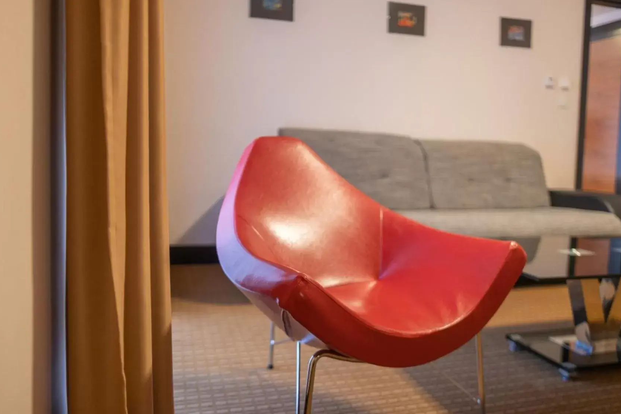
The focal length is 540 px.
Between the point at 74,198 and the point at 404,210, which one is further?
the point at 404,210

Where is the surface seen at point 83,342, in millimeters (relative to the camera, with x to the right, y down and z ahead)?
(-466, 279, 1141)

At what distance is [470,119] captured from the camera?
4101 mm

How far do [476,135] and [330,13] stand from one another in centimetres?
146

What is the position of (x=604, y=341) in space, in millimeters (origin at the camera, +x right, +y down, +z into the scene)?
(1185, 541, 2140)

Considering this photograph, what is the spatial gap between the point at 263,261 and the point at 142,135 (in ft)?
1.29

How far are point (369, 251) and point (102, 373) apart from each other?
0.94 meters

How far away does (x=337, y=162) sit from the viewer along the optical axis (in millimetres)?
3343

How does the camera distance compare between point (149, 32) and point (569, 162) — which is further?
point (569, 162)

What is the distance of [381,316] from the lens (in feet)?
4.57

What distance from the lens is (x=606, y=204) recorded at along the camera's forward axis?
3344 millimetres

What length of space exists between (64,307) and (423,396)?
1162mm

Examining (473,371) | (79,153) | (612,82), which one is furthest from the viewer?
(612,82)

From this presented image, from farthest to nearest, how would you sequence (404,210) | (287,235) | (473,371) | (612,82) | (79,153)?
(612,82), (404,210), (473,371), (287,235), (79,153)

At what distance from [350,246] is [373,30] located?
2.45 meters

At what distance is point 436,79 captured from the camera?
3977 millimetres

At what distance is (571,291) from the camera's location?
2104mm

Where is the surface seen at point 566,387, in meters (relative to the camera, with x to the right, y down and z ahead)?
(0.91, 0.64, 1.91)

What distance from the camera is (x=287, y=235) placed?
1.73 metres

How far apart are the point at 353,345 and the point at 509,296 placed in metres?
2.22

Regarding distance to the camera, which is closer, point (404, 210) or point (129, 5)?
point (129, 5)

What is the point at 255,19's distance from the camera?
357 cm

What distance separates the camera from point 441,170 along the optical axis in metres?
3.61
